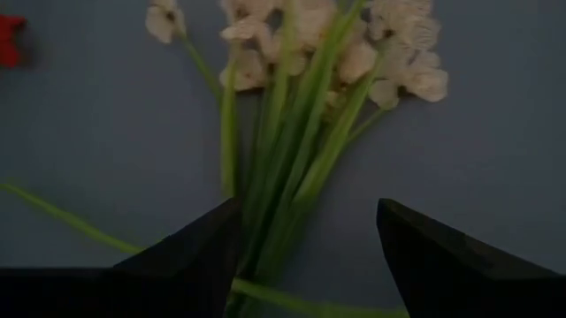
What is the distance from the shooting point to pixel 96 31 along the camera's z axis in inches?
7.81

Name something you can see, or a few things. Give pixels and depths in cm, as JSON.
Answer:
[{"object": "worktop", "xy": [495, 159], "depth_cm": 13.5}]

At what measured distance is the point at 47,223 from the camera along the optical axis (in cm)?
15.7

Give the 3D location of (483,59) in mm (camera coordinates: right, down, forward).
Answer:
(106, -54, 152)

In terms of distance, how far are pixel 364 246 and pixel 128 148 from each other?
139 mm

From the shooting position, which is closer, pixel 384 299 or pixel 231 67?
pixel 384 299

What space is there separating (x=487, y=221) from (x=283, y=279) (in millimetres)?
96

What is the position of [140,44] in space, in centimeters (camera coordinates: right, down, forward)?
(-9.6, -7.6, 18.8)

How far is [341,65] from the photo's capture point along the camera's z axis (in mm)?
144

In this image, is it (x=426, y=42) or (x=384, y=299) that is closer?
(x=384, y=299)

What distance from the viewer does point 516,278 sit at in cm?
5.0

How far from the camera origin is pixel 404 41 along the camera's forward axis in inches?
5.82

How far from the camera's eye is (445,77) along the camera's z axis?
0.147 meters

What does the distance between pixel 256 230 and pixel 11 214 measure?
0.146m

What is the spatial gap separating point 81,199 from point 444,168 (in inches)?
7.58

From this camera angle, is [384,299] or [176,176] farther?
[176,176]

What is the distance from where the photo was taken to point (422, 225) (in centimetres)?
8.0

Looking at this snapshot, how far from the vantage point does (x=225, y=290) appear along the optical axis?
0.281 ft
